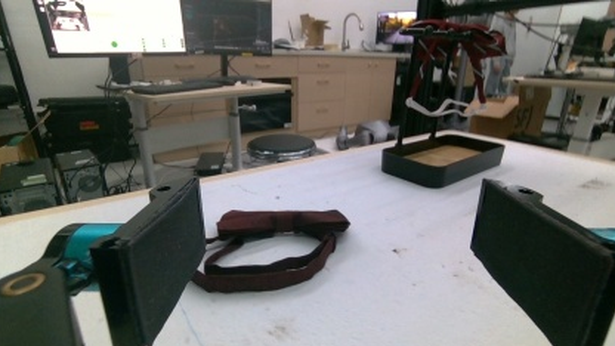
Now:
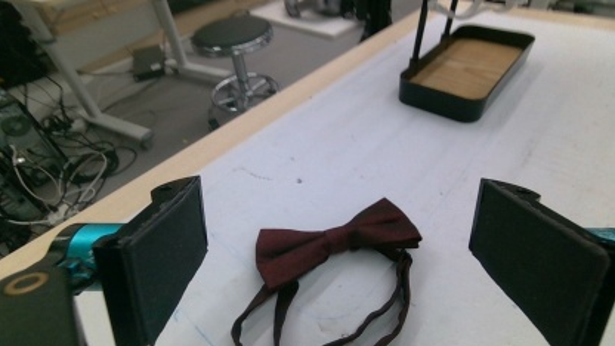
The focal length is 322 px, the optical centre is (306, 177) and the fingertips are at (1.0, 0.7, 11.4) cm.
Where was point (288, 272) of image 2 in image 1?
[237, 225]
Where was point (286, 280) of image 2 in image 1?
[233, 229]
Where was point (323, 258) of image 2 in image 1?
[268, 227]
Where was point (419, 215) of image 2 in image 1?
[361, 226]
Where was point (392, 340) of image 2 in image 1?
[299, 283]
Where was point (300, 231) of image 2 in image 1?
[259, 213]
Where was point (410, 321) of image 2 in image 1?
[319, 278]
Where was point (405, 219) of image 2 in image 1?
[345, 219]
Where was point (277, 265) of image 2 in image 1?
[230, 222]
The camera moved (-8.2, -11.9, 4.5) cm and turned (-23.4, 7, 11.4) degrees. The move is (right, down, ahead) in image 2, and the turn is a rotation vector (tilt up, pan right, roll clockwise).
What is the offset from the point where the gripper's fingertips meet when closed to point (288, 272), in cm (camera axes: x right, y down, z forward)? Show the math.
Same point in image 1: (237, 225)
Lens distortion: small
Corrected for the turn = (237, 225) rotated by (23.4, -7, -11.4) degrees = (191, 109)
Parallax in y = 109 − 272 = -163 px
Pixels from centre = 109 − 177 = -68 px
Depth = (focal length × move down − pixels from centre × move ahead) / parallax = (322 × (-11.9) − (-68) × 4.5) / (-163) = (-3831.8 − (-306)) / (-163) = -3525.8 / (-163) = 21.6 cm
Right of the camera = (x − centre x) × depth / focal length = (288 − 306) × 21.6 / 322 = -1.2 cm
Down from the camera = (y − centre y) × depth / focal length = (272 − 177) × 21.6 / 322 = 6.4 cm
Offset = (right, down, depth) − fingertips = (-1.2, 6.4, 21.6) − (1.0, 0.7, 11.4) = (-2.2, 5.7, 10.2) cm
Between the fingers? no
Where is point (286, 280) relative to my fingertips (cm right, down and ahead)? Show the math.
Same point in image 1: (233, 229)
Lens distortion: small
Corrected for the turn = (233, 229) rotated by (23.4, -7, -11.4) degrees = (188, 114)
Parallax in y = 114 − 280 = -166 px
Pixels from centre = 114 − 177 = -63 px
Depth = (focal length × move down − pixels from centre × move ahead) / parallax = (322 × (-11.9) − (-63) × 4.5) / (-166) = (-3831.8 − (-283.5)) / (-166) = -3548.3 / (-166) = 21.4 cm
Right of the camera = (x − centre x) × depth / focal length = (286 − 306) × 21.4 / 322 = -1.3 cm
Down from the camera = (y − centre y) × depth / focal length = (280 − 177) × 21.4 / 322 = 6.8 cm
Offset = (right, down, depth) − fingertips = (-1.3, 6.8, 21.4) − (1.0, 0.7, 11.4) = (-2.3, 6.1, 10.0) cm
Between the fingers? no
